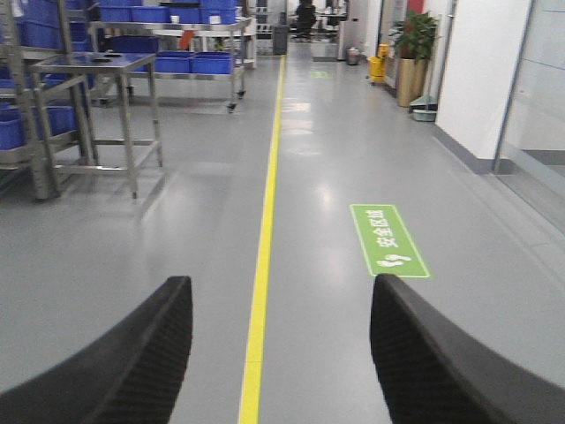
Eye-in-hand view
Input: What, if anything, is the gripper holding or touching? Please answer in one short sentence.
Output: The gripper is not holding or touching anything.
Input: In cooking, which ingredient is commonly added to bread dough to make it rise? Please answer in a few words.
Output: Yeast
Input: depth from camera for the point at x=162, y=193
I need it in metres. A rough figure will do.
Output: approximately 2.7 metres
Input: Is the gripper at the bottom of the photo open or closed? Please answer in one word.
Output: Open
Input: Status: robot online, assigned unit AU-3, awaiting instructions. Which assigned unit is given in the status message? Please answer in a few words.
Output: Unit AU-3
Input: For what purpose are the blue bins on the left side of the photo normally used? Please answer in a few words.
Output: Storing and carrying items
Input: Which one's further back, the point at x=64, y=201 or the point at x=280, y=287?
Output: the point at x=64, y=201
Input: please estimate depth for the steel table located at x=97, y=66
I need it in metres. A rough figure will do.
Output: approximately 2.4 metres
